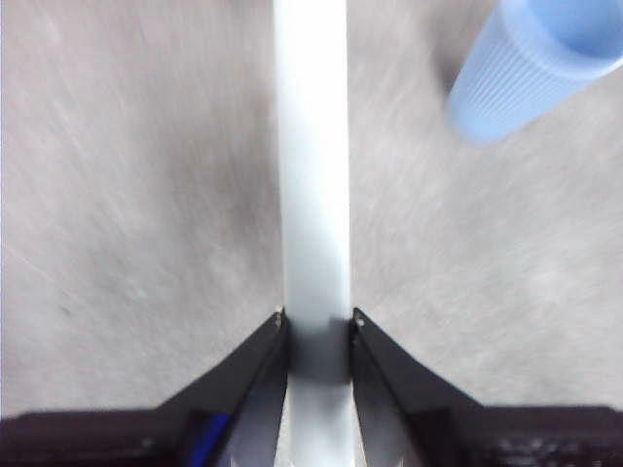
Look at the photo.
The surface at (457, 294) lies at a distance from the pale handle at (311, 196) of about 220 millimetres.
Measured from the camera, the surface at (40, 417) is 56 millimetres away.
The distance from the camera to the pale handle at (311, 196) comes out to 112 millimetres.
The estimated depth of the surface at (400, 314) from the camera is 294 millimetres.
